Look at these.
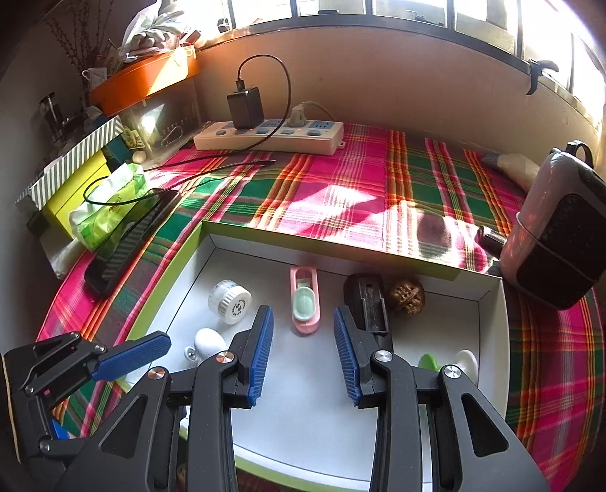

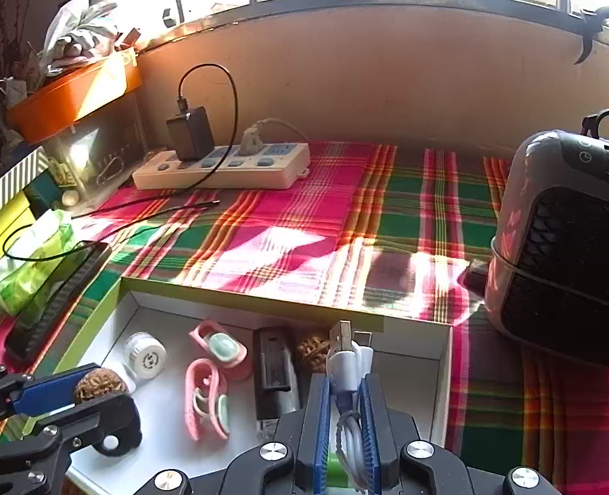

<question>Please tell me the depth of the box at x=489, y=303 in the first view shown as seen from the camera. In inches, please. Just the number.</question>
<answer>5.1</answer>
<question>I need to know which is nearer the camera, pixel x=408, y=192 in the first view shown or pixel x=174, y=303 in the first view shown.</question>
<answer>pixel x=174, y=303 in the first view shown</answer>
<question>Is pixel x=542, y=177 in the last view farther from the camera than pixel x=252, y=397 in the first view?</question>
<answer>Yes.</answer>
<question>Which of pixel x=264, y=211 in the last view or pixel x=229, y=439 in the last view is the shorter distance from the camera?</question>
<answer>pixel x=229, y=439 in the last view</answer>
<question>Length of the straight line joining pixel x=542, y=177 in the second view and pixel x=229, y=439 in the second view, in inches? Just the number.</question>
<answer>8.2</answer>
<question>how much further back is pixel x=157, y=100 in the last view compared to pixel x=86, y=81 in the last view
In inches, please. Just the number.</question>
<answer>5.9</answer>
